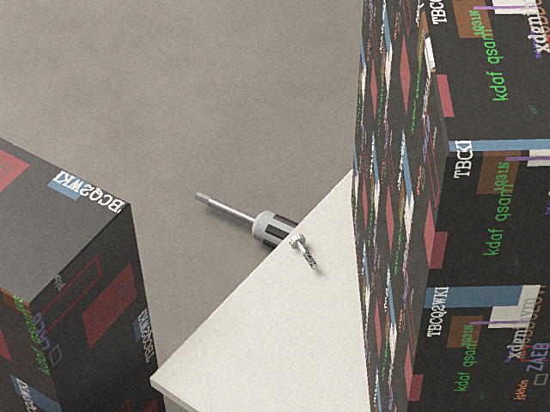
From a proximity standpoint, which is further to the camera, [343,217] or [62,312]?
[343,217]

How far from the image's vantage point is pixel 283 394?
42.6 centimetres

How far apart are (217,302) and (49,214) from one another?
0.194m

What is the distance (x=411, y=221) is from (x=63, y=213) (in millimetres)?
190

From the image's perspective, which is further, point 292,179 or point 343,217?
point 292,179

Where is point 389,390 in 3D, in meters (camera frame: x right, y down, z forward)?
(0.037, 0.060, 0.347)

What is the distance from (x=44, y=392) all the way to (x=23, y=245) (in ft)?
0.241

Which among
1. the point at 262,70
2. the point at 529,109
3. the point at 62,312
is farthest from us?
the point at 262,70

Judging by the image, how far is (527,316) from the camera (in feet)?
0.887

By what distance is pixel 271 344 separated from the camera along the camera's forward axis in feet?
1.448

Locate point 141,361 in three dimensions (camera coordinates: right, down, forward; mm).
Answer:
(-63, 74, 507)

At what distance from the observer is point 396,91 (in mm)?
310

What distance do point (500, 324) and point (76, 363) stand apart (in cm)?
23.1

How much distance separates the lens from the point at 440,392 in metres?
0.297

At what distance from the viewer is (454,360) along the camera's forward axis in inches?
11.23

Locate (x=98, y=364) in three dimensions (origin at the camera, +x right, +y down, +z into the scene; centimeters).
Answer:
(-7.8, 7.0, 47.0)

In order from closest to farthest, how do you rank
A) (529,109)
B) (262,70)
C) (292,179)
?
1. (529,109)
2. (292,179)
3. (262,70)

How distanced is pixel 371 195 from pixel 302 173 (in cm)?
28.2

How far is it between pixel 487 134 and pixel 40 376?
0.894 ft

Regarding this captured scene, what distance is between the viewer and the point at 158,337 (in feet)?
1.946

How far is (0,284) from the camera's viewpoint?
16.05 inches

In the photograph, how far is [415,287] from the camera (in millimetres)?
280
